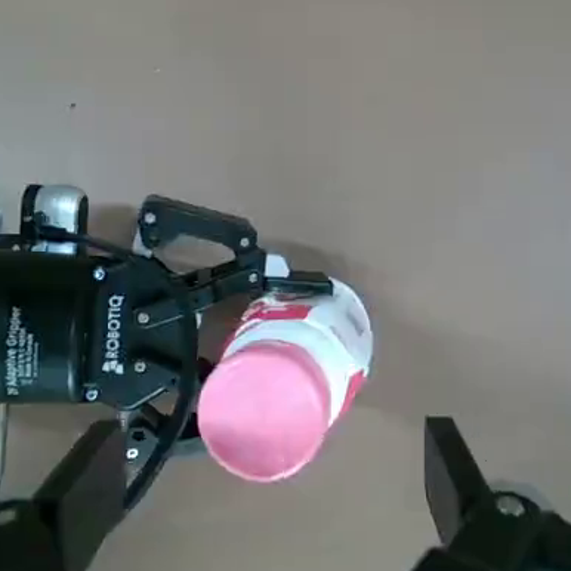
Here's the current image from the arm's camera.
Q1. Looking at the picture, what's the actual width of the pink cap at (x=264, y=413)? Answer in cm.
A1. about 4.5 centimeters

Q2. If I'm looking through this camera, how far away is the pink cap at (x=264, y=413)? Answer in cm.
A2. about 18.7 centimeters

